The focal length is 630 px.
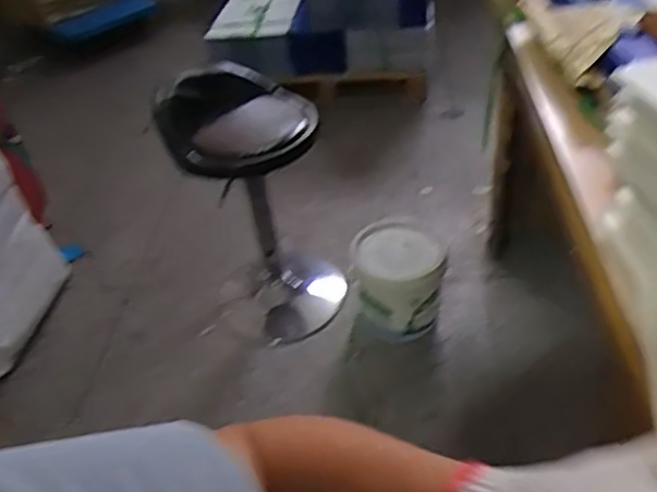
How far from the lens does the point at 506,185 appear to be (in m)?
1.831

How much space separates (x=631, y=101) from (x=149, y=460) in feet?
1.687

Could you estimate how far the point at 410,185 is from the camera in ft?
7.417

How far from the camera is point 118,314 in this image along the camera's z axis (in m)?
1.908

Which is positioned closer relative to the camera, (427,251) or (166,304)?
(427,251)

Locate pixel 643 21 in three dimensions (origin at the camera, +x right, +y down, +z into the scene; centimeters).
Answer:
(43.9, -31.4, 88.4)

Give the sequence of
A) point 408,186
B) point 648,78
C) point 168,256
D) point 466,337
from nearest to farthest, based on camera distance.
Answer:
point 648,78, point 466,337, point 168,256, point 408,186

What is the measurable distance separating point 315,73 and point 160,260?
3.711 ft

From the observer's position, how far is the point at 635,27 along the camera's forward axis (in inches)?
34.81

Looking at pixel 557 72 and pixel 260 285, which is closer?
pixel 557 72

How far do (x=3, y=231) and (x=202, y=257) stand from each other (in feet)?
1.897

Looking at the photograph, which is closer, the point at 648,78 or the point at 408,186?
the point at 648,78

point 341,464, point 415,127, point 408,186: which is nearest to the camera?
point 341,464

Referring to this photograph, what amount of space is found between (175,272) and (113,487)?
185.7cm

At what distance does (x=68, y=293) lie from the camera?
1866 mm

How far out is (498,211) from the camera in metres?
1.884

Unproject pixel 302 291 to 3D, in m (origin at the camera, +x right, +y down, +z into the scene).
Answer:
(-0.075, 0.130, 1.825)

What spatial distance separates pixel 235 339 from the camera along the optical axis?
1804 mm

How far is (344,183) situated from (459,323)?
725mm

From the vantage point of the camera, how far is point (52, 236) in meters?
2.076

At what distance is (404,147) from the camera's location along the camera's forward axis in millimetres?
2712

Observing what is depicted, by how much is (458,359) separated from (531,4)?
0.954 meters

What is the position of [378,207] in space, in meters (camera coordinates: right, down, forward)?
(0.178, -0.137, 2.245)
